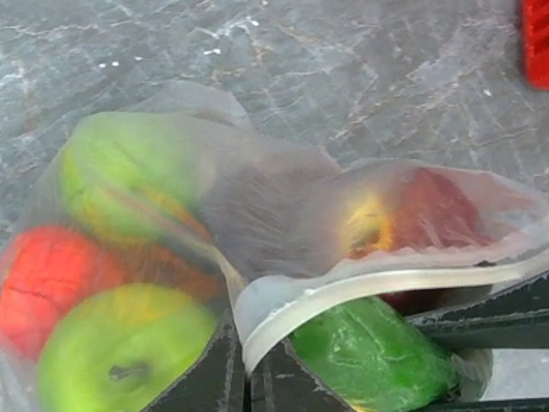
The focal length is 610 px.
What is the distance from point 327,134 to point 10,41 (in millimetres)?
189

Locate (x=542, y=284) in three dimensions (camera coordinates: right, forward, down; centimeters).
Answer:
(7.1, 16.0, 2.1)

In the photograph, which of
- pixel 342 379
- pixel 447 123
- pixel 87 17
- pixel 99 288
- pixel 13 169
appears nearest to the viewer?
pixel 342 379

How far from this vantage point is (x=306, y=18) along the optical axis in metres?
0.389

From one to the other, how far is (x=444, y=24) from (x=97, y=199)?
271 millimetres

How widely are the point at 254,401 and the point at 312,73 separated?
0.313 metres

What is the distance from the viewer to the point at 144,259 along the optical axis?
258 mm

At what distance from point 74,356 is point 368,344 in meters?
0.128

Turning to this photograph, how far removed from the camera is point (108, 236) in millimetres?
270

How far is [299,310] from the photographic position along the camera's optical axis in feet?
0.447

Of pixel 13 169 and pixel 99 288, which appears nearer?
pixel 99 288

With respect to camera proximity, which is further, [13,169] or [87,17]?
[87,17]

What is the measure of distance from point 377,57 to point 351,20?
2.9cm

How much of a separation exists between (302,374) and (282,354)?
0.012 m

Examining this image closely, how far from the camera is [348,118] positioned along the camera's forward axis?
0.385m

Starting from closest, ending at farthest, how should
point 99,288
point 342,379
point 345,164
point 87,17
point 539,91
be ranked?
1. point 342,379
2. point 99,288
3. point 87,17
4. point 345,164
5. point 539,91

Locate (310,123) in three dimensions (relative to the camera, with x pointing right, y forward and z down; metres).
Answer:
(0.022, 0.376, -0.050)

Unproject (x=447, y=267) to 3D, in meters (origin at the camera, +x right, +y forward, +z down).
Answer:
(0.047, 0.163, 0.017)

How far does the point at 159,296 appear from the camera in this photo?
24.6cm

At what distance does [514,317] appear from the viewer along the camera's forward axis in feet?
0.535

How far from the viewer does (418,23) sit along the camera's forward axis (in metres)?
0.413

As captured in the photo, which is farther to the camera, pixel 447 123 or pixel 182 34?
pixel 447 123

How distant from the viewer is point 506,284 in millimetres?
175
